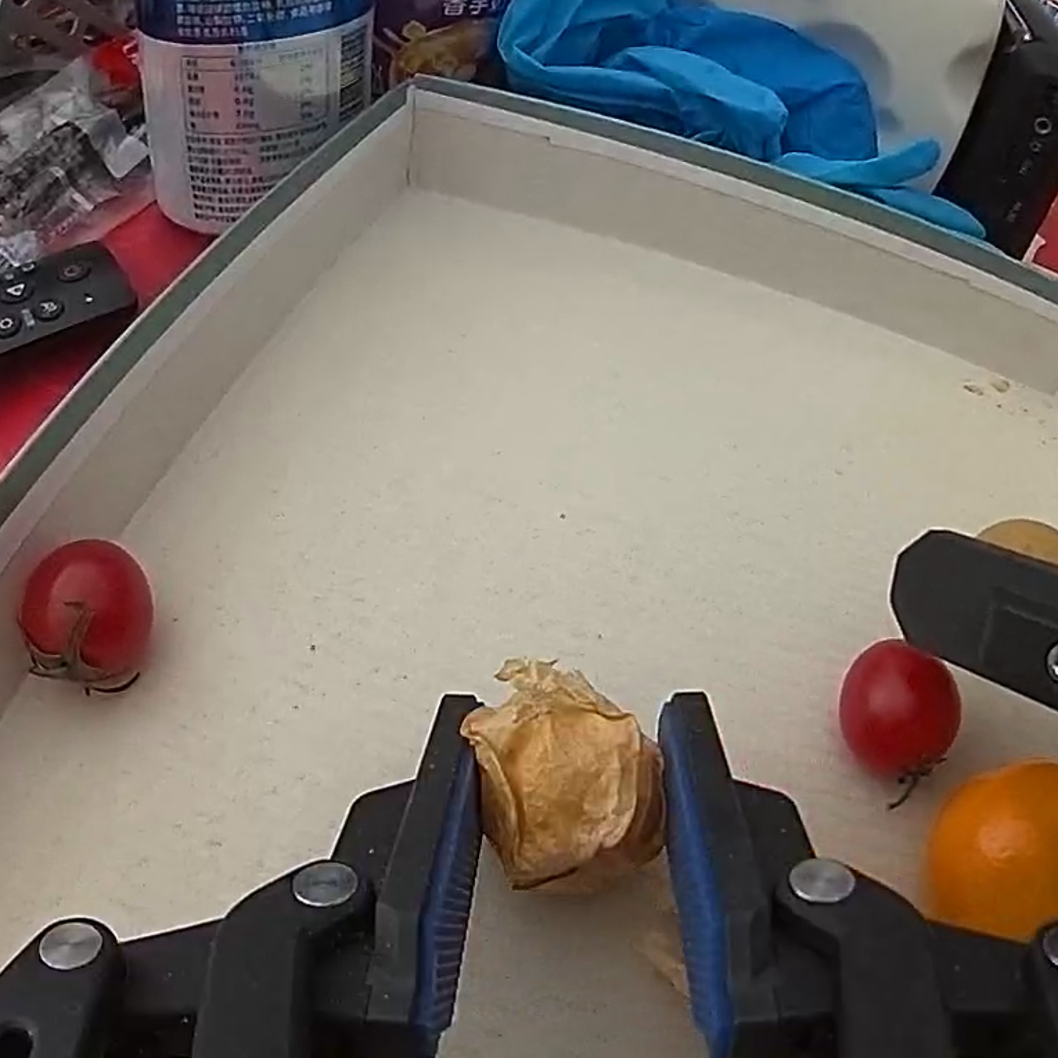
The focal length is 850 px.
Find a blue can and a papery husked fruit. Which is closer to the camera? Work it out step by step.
Blue can: pixel (255, 21), depth ~ 16.7 cm
Papery husked fruit: pixel (567, 792), depth ~ 10.2 cm
Depths: 10.2 < 16.7
Closer to the camera: papery husked fruit
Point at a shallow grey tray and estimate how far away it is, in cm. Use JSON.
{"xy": [68, 450], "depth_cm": 12.6}
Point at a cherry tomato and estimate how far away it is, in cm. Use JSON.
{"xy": [899, 702], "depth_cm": 13.0}
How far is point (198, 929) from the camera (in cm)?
7.5
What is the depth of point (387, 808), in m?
0.097
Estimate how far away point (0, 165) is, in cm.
19.5
